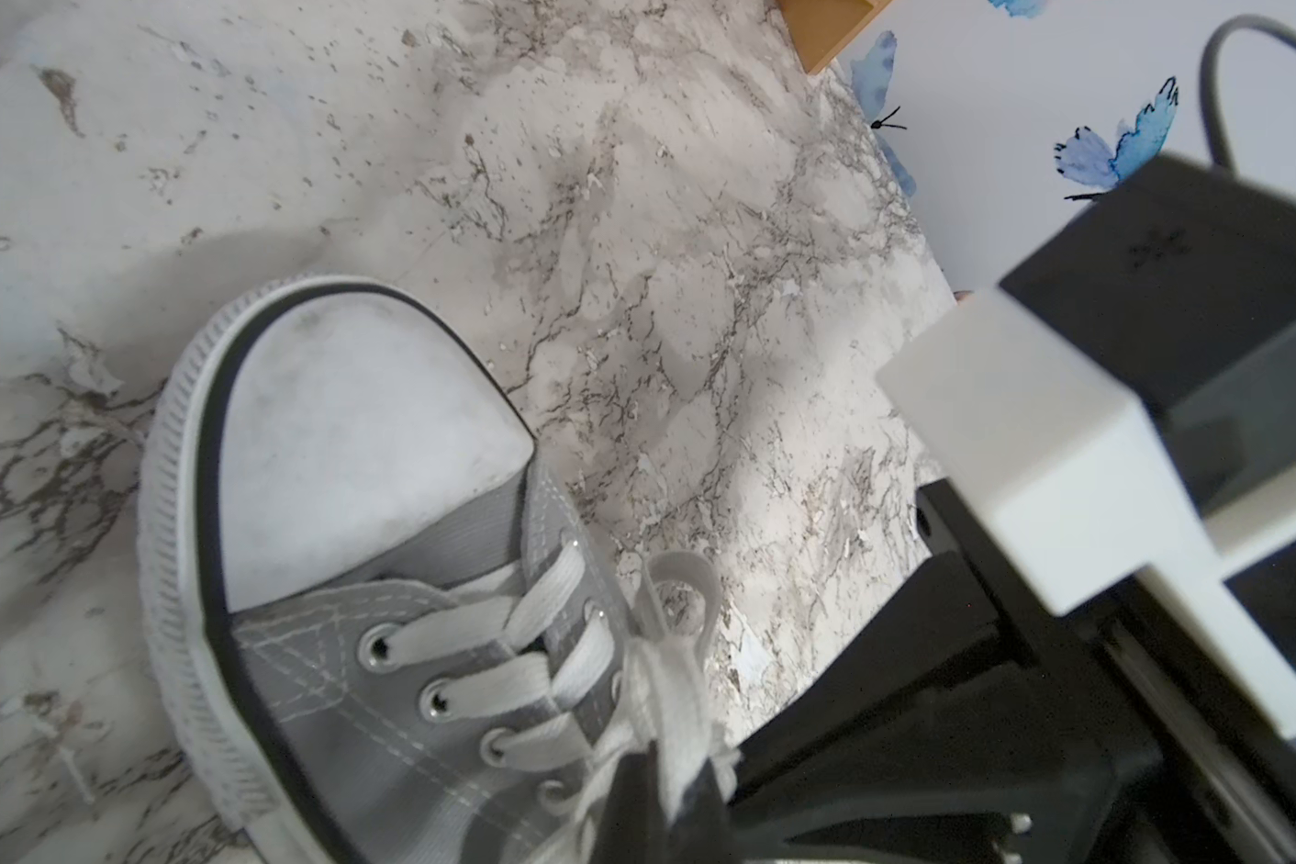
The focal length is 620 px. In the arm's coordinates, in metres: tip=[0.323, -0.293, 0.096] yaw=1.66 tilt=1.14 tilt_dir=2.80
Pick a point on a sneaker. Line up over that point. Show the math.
Sneaker: pixel (395, 623)
Going straight down, the gripper lands at: (499, 788)
Error right in the picture ≈ -0.030 m
Error up in the picture ≈ 0.026 m
Picture right, in the arm's axes = (cos(yaw), sin(yaw)) = (cos(1.66), sin(1.66)) = (-0.089, 0.996)
Picture up, in the arm's axes = (-sin(yaw), cos(yaw)) = (-0.996, -0.089)
Move = error right × picture right + error up × picture up = -0.030 × (-0.089, 0.996) + 0.026 × (-0.996, -0.089) = (-0.023, -0.032) m
New position = tip + move = (0.323, -0.293) + (-0.023, -0.032) = (0.300, -0.325) m
Distance to move = √((-0.023)² + (-0.032)²) = 0.039 m
Already lined up (within 0.02 m)? 0.039 ≥ 0.02, so no
